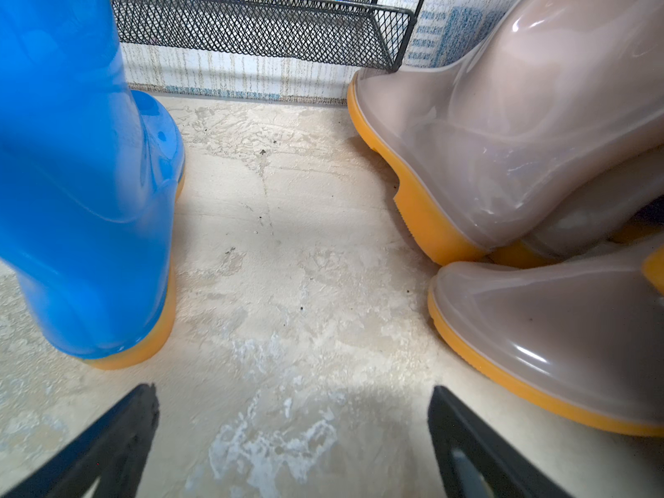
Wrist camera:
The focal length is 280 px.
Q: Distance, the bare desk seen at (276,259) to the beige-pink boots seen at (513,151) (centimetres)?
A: 16.4 centimetres
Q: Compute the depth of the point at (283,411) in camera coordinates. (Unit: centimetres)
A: 15.5 centimetres
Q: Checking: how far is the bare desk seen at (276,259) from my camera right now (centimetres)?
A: 21.1 centimetres
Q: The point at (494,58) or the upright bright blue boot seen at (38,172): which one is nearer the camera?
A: The upright bright blue boot seen at (38,172)
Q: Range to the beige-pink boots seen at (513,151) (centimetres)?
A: 17.6 centimetres
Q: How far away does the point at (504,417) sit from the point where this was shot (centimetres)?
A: 18.2 centimetres
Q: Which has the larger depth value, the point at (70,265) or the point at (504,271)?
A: The point at (504,271)
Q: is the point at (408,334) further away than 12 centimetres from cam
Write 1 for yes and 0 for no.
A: 1
